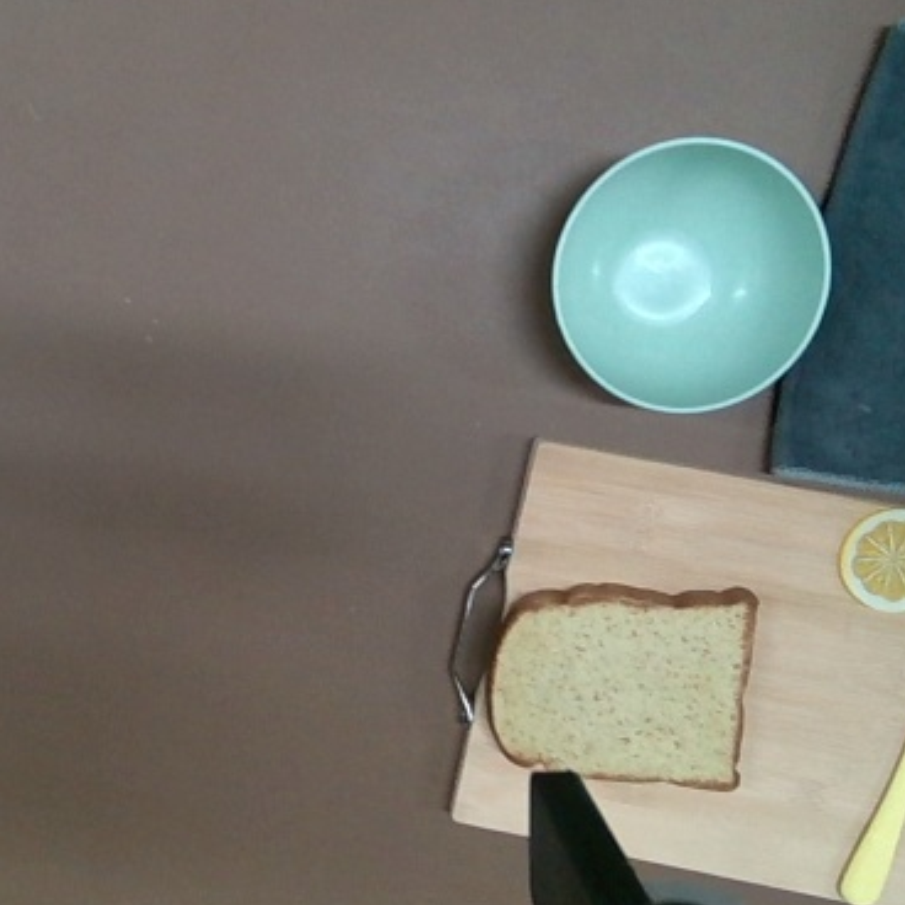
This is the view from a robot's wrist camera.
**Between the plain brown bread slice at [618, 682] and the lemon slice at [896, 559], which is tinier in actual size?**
The lemon slice

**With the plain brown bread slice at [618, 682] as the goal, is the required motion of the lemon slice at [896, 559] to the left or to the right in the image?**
Left

